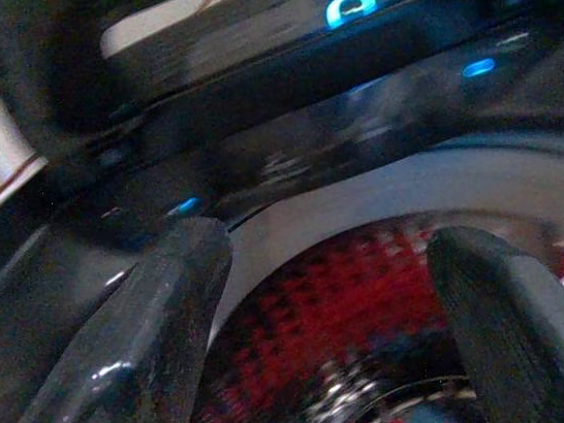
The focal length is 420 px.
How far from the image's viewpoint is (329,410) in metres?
0.648

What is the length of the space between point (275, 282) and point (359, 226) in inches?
4.61

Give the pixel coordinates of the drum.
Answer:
[377,292]

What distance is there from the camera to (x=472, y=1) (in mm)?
319

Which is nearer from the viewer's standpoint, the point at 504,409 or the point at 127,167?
the point at 504,409

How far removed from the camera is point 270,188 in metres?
0.409

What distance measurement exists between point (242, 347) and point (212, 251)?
1.465ft

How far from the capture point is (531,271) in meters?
0.070

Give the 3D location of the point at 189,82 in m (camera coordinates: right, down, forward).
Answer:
(-0.081, -0.113, 0.367)

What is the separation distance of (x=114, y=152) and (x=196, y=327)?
350 millimetres

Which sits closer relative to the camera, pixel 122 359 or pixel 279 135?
pixel 122 359

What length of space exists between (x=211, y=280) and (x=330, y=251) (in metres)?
0.406

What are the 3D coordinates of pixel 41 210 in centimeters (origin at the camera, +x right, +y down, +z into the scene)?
(-22.5, 0.0, 39.9)

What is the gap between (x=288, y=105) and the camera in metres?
0.371

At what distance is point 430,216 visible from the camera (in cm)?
45.3

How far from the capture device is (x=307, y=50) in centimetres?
34.9

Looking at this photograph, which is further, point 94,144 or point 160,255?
point 94,144

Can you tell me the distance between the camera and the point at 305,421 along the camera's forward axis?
630 millimetres
